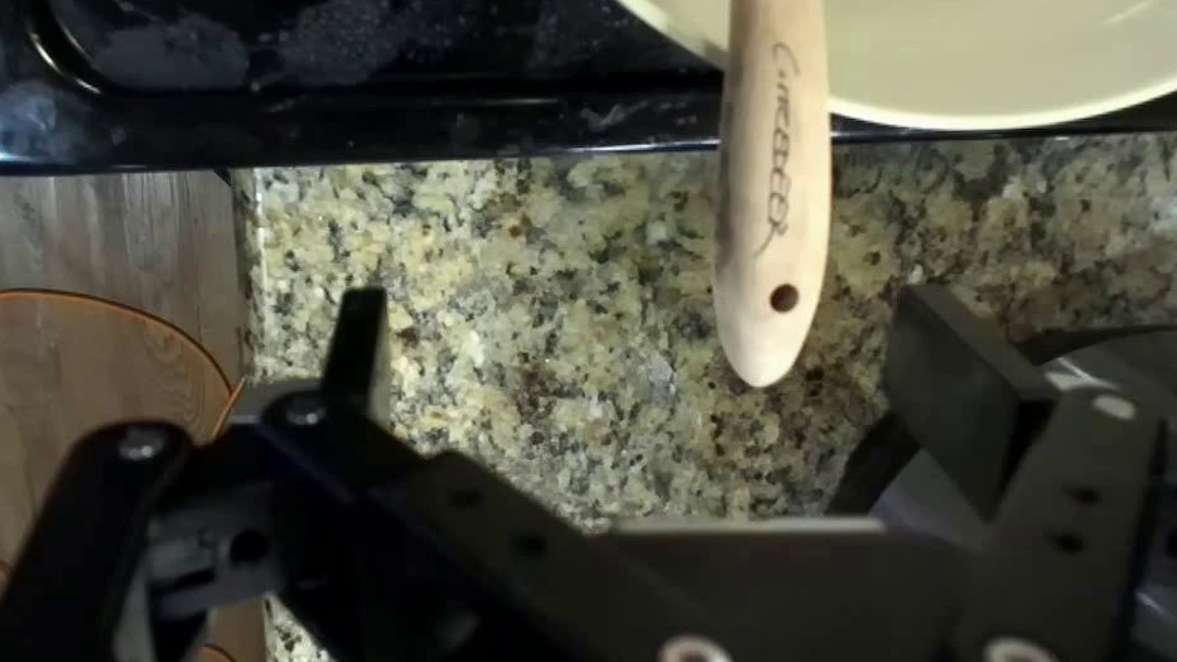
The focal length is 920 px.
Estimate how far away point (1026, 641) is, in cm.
7.1
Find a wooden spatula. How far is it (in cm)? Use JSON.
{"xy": [773, 95], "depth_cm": 17.9}
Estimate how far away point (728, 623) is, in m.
0.074
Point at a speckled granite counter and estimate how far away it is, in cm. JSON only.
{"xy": [541, 322], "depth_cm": 34.2}
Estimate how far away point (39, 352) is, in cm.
122.1
